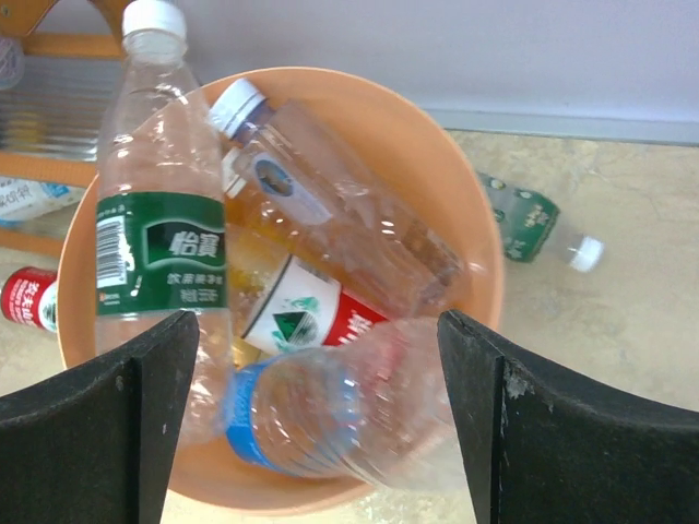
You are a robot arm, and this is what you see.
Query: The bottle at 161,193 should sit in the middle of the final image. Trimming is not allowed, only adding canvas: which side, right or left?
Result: Left.
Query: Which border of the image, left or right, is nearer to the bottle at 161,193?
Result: Left.
